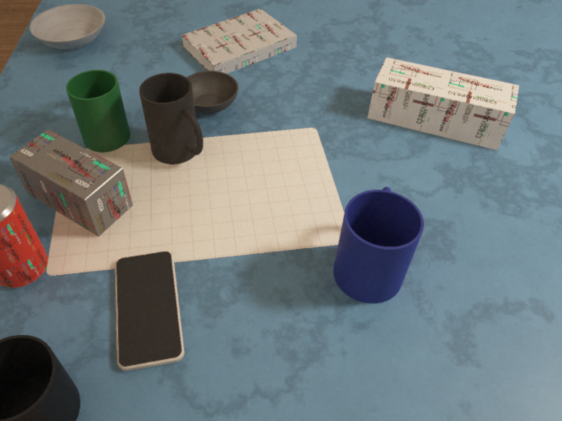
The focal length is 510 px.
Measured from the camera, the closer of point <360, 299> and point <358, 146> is point <360, 299>.
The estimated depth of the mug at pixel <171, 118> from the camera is 689 mm.
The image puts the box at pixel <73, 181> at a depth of 622 mm.
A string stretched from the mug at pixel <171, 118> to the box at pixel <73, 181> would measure 157 mm.
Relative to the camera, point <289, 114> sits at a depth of 840 mm.
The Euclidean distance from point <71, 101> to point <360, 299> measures 479 mm.
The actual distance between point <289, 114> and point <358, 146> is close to 130 mm.
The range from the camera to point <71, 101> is 706 mm.
